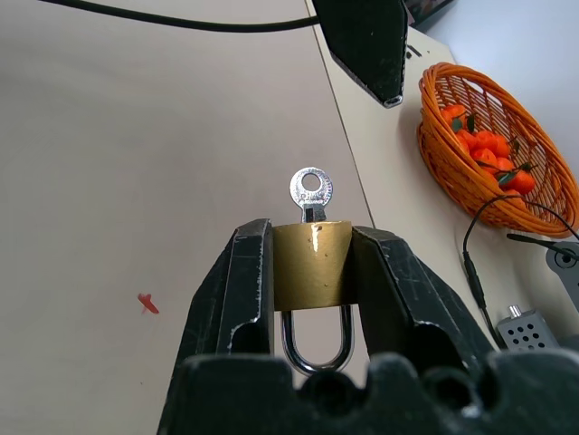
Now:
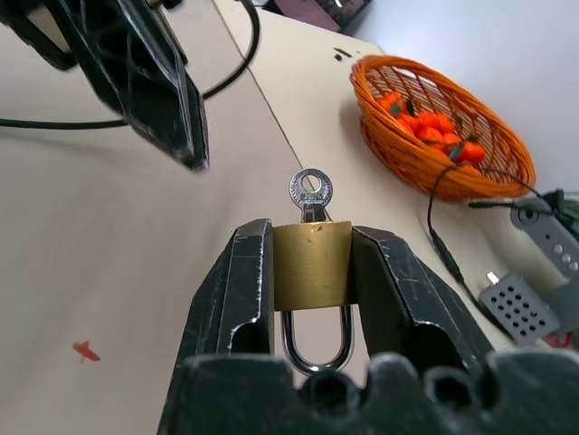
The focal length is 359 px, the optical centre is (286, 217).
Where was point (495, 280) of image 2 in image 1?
[516, 314]
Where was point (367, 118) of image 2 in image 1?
[428, 129]
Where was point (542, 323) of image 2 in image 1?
hidden
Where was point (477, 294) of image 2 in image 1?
[495, 323]
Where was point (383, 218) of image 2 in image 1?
[421, 231]
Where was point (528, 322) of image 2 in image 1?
hidden
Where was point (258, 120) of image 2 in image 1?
[322, 111]
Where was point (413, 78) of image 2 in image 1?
[480, 93]
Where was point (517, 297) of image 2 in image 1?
[535, 336]
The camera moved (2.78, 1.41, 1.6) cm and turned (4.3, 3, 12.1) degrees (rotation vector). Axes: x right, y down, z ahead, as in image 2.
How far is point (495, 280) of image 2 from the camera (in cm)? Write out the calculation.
In image 1: (516, 314)
Lens distortion: small
With the camera's turn undone = (516, 314) rotated by (-4.3, -3, -12.1) degrees = (512, 291)
Shift in x = 512 - 495 = 17 px
Pixels from centre = 512 - 286 = 226 px
Depth = (focal length * move right - pixels from centre * move ahead) / shift = (359 * 2.78 - 226 * 1.6) / 17 = (998.02 - 361.6) / 17 = 636.42 / 17 = 37.4 cm
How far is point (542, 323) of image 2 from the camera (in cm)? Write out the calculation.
In image 1: hidden, so can't triangulate
Depth ~ 34.5 cm
